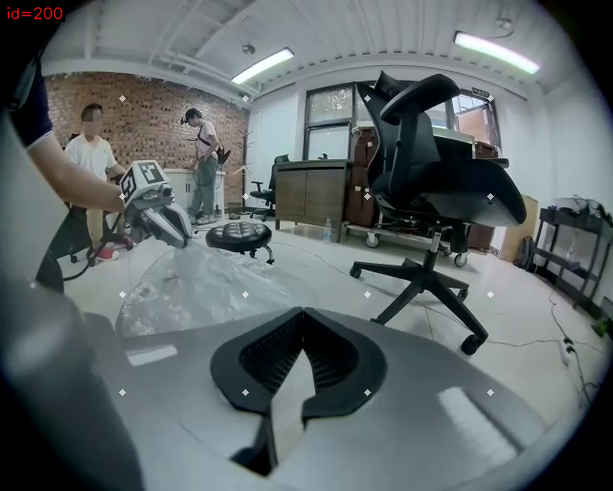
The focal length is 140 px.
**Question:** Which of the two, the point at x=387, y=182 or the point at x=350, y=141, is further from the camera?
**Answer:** the point at x=350, y=141

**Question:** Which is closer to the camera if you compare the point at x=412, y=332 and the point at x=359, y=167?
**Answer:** the point at x=412, y=332

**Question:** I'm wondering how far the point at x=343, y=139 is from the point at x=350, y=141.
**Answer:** 5.5 inches

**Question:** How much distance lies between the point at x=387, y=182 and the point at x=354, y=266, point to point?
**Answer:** 17.7 inches

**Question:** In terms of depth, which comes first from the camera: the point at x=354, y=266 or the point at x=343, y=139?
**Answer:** the point at x=354, y=266

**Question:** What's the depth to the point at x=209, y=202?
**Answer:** 74.6 inches

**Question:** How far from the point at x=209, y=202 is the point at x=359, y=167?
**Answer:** 80.6 inches

